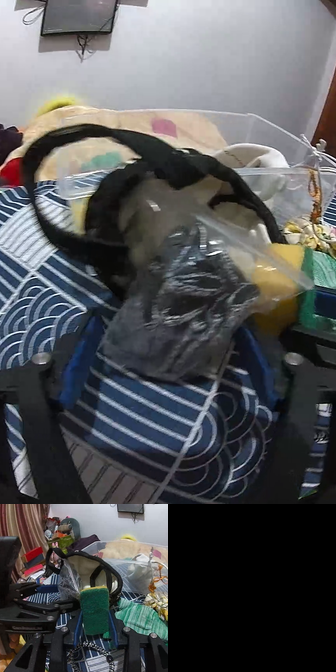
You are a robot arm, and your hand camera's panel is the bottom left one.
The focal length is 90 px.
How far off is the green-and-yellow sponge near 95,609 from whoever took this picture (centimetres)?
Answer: Depth: 10.4 centimetres.
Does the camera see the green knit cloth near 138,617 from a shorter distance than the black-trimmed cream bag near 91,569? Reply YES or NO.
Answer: YES
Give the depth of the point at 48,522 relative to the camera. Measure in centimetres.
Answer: Estimated at 150.0 centimetres.
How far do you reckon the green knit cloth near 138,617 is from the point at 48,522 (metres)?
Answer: Looks like 2.197 metres.
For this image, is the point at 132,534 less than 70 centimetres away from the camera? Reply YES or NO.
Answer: NO
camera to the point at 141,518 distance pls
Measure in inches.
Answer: Maybe 33.3 inches.
